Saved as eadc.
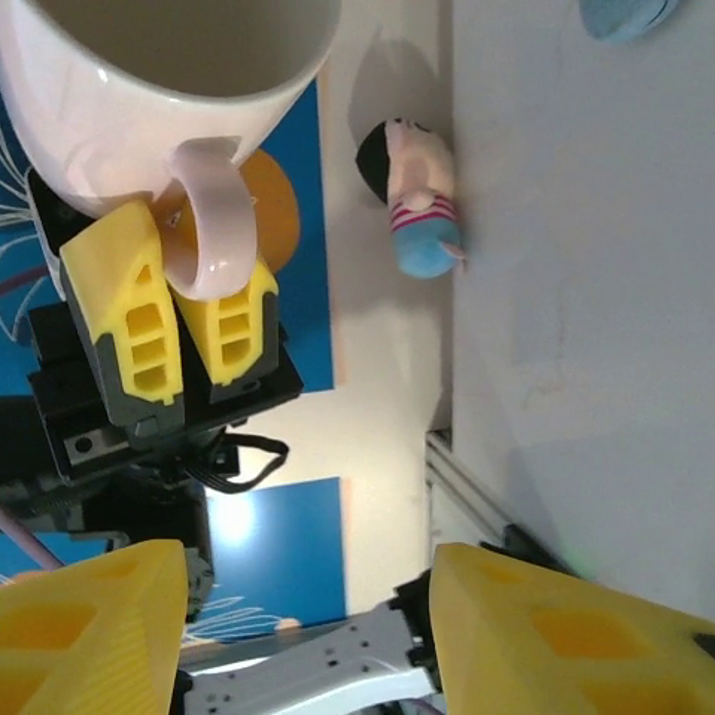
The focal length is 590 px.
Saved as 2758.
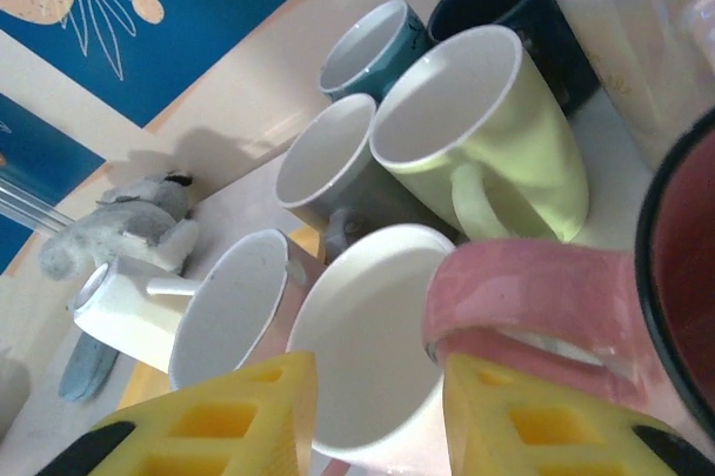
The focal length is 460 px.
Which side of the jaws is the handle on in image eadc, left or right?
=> Left
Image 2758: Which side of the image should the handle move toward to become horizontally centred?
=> Right
